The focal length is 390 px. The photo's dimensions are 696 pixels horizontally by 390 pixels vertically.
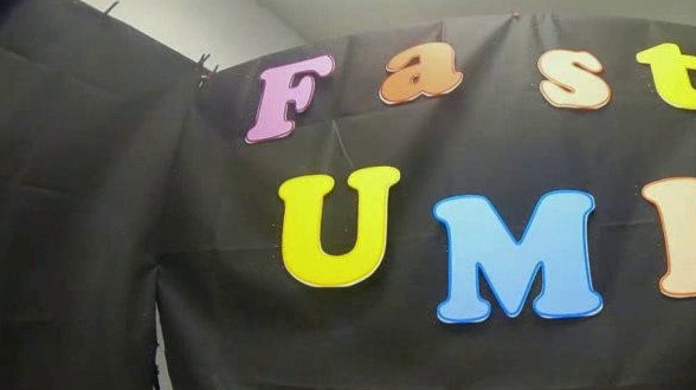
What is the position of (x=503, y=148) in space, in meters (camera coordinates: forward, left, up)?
(0.809, -0.333, 0.129)

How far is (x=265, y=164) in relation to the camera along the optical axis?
1076mm

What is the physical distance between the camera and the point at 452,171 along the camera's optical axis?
833 millimetres

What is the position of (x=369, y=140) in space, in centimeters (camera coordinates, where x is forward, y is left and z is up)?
(96.2, -4.8, 15.6)

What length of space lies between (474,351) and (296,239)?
1.644 feet

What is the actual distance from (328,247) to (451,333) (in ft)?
1.165

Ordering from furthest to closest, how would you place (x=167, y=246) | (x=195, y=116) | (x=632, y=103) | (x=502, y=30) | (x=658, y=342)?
1. (x=195, y=116)
2. (x=167, y=246)
3. (x=502, y=30)
4. (x=632, y=103)
5. (x=658, y=342)

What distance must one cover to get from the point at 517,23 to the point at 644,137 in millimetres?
551

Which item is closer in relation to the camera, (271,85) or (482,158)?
(482,158)

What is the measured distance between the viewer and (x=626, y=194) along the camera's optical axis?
2.149 feet

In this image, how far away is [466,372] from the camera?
0.651 metres

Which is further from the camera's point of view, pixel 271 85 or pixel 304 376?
pixel 271 85

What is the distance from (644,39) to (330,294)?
1.150 metres

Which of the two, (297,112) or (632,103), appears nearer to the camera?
(632,103)

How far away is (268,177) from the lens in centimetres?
105.1

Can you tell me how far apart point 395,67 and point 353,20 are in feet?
5.105

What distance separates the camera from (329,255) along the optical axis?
86.7 cm

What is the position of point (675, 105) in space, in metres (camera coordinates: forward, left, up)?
(0.680, -0.743, 0.312)

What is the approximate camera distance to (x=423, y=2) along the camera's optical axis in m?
2.037

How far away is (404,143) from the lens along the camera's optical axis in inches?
36.05

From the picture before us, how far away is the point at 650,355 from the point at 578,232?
12.85 inches

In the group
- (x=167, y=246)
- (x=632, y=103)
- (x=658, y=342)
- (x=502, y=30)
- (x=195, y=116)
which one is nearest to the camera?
(x=658, y=342)

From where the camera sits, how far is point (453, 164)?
0.839 m
